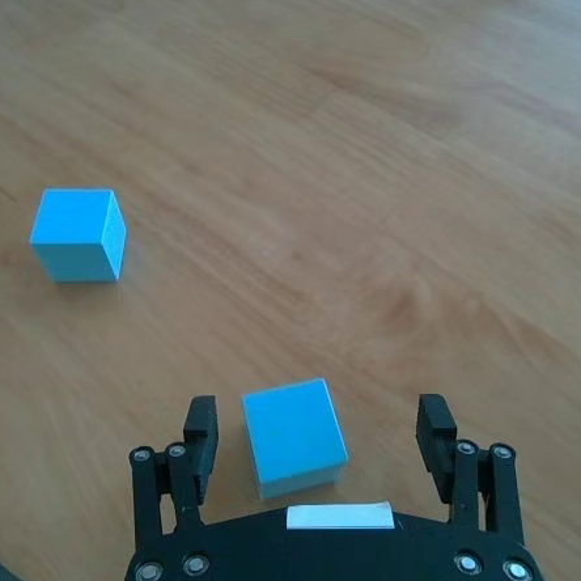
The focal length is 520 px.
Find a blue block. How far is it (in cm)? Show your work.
Pixel: (296, 437)
Edges: (285, 387), (306, 487)
Span in the image = √((306 - 285)² + (487 - 387)²) = 102 px
Actual span ≈ 3.5 cm
Depth = focal length · actual span / span in the image = 520 · 3.5 / 102 = 17.8 cm
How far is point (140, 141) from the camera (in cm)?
28.7
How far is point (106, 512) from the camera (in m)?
0.183
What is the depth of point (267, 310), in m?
0.230
